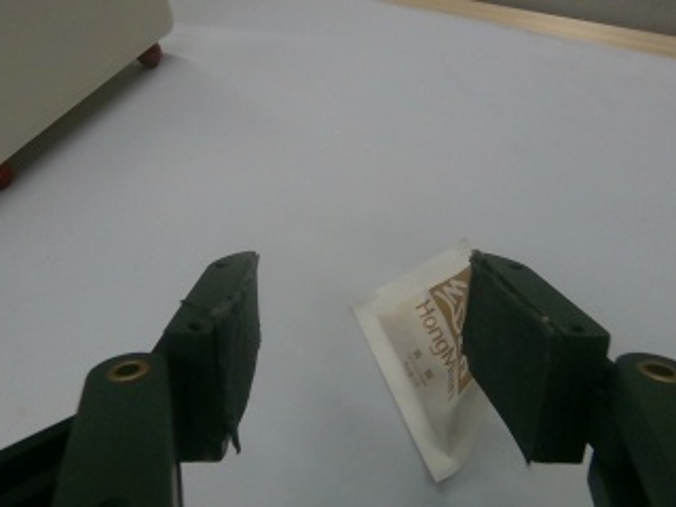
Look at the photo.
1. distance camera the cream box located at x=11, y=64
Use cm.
19.8cm
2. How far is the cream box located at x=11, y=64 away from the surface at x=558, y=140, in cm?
26.1cm
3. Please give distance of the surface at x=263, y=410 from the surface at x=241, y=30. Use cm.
26.2cm
